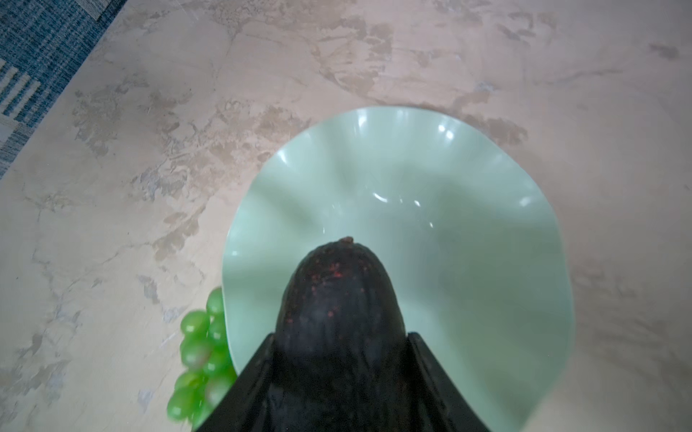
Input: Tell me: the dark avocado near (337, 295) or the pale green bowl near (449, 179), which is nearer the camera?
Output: The dark avocado.
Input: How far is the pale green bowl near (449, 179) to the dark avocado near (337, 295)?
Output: Around 15.5 centimetres.
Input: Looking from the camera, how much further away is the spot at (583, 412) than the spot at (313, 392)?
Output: Around 10.2 centimetres.
